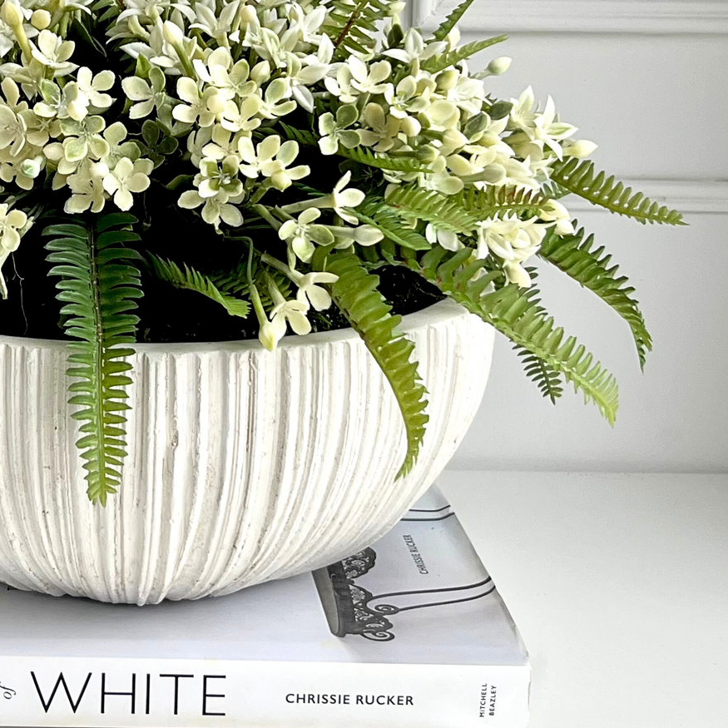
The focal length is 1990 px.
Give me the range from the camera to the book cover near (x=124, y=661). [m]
0.739 m

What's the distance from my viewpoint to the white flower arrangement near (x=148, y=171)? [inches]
28.1 in

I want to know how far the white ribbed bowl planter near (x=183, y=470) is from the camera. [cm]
70.2 cm

